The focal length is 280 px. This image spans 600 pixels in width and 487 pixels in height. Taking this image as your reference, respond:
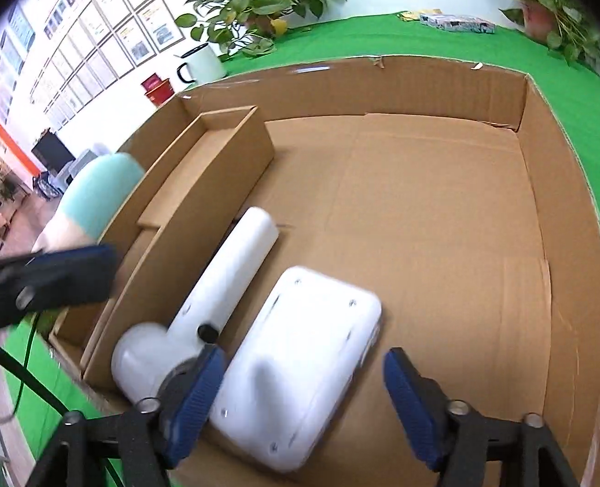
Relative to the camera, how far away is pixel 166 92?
1.816ft

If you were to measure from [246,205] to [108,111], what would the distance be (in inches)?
89.40

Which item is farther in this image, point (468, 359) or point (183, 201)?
point (183, 201)

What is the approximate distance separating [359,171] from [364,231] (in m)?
0.069

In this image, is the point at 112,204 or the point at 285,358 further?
the point at 112,204

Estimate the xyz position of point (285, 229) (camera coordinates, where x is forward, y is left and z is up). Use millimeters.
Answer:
(227, 11, 11)

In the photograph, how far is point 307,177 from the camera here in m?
0.259

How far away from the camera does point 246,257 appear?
188 millimetres

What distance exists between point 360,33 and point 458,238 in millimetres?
701

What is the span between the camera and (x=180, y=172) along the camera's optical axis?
9.86 inches

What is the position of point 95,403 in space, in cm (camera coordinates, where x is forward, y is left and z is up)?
(11.2, 12.0, -8.8)

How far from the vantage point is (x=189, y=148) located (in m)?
0.270

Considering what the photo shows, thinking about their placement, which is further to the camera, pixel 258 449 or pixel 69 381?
pixel 69 381

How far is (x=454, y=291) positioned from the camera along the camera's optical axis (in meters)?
0.155

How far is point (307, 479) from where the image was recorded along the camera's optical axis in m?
0.115

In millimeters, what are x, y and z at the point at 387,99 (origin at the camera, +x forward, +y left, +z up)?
(268, -93, 158)

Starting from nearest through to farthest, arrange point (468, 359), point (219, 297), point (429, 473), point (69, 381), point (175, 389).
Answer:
point (175, 389)
point (429, 473)
point (468, 359)
point (219, 297)
point (69, 381)

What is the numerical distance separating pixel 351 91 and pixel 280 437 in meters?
0.318

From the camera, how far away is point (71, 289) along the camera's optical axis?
84mm

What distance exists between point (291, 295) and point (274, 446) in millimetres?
85

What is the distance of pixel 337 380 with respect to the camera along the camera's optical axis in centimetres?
12.9

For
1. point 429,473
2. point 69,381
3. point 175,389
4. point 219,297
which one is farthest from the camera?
point 69,381

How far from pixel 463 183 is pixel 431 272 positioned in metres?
0.091
